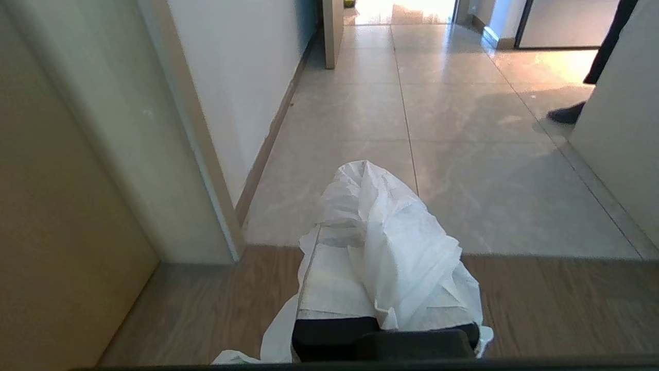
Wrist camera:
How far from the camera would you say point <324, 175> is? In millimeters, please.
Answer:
1304 millimeters
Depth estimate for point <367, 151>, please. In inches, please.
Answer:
55.7 inches
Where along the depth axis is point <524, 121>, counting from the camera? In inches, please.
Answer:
61.3 inches
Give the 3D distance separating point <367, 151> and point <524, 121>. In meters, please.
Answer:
0.779 meters
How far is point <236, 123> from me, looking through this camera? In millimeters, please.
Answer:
1081 millimeters
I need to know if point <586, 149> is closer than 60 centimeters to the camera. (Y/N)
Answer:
N
